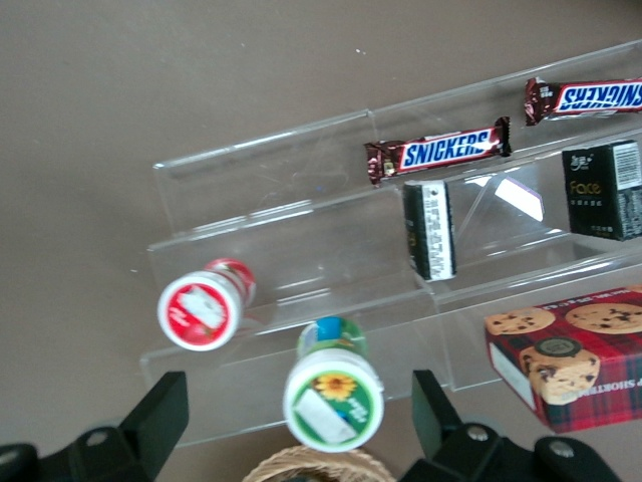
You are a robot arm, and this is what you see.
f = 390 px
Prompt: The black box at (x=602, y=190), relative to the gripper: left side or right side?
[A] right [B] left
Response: A

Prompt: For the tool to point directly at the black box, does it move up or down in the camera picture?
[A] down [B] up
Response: B

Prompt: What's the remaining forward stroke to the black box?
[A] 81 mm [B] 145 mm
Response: B

